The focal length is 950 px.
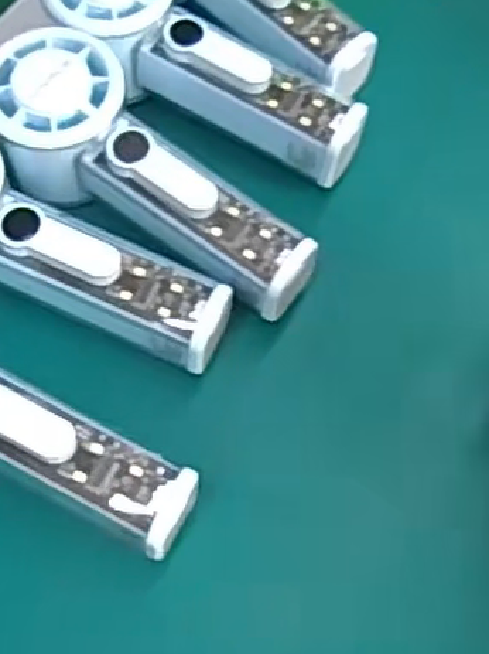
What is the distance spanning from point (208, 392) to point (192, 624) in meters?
0.086

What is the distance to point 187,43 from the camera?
1.320 feet

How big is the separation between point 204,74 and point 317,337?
0.123 m

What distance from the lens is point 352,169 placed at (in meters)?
0.427

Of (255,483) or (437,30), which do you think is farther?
(437,30)

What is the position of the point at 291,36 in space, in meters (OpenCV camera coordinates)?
(0.021, -0.129, 0.415)

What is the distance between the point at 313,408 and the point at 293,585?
6.8cm

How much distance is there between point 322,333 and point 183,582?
0.112 m

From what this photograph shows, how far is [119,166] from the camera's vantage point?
0.378 metres

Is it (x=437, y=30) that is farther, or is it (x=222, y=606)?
(x=437, y=30)

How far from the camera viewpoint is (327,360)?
396mm

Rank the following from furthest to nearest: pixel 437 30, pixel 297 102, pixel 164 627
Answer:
pixel 437 30
pixel 297 102
pixel 164 627

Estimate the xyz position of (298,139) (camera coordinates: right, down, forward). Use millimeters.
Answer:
(23, -80, 399)

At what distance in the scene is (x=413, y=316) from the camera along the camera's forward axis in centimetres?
40.8

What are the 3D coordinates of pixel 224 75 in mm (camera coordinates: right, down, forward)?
(-9, -108, 401)

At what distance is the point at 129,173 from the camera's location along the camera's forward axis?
0.380 metres

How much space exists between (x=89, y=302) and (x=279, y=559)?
0.123m

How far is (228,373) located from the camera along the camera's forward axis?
387 mm

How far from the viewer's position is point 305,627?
37.1 centimetres

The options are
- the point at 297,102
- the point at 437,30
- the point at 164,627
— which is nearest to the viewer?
the point at 164,627

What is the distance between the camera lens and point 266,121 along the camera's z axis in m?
0.405

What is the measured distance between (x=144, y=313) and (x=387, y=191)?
0.136 metres
